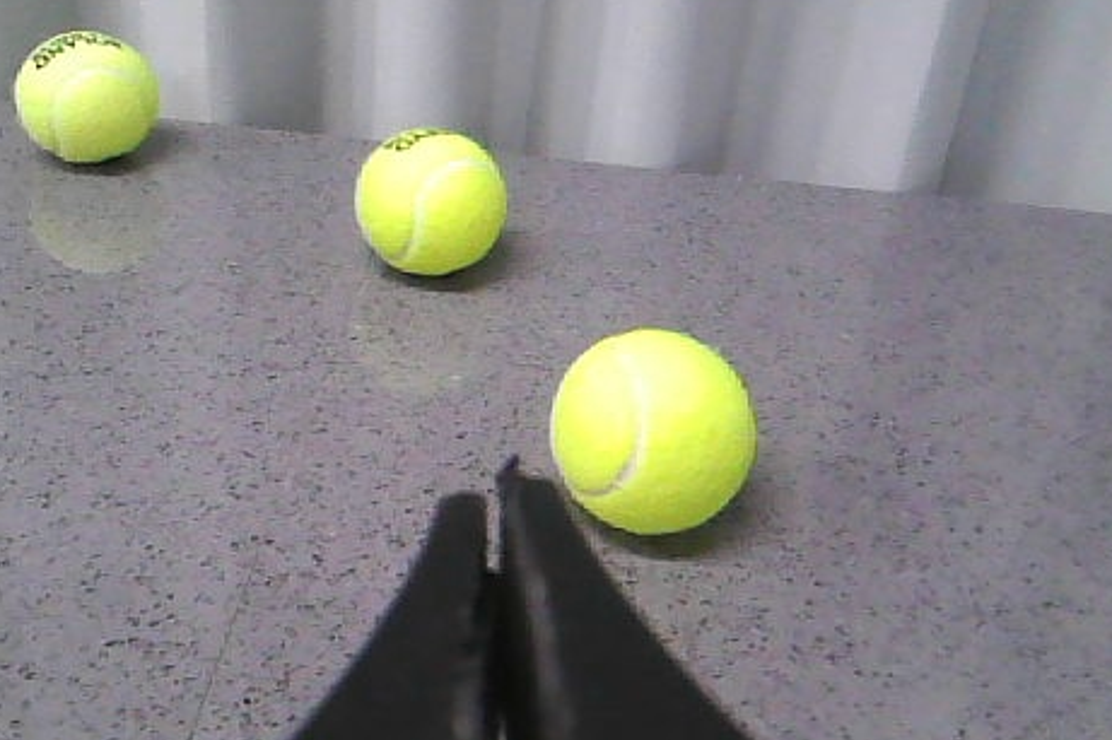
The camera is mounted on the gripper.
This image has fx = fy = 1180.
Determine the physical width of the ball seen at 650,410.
2.6 in.
